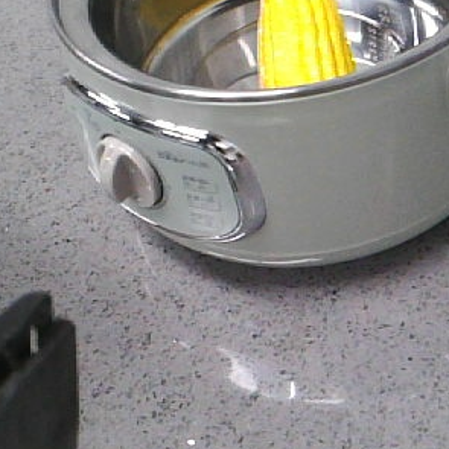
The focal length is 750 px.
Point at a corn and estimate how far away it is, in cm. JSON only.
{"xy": [303, 47], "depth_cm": 38.3}
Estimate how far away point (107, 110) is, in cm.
34.1
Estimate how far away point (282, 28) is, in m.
0.401
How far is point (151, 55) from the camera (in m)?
0.456
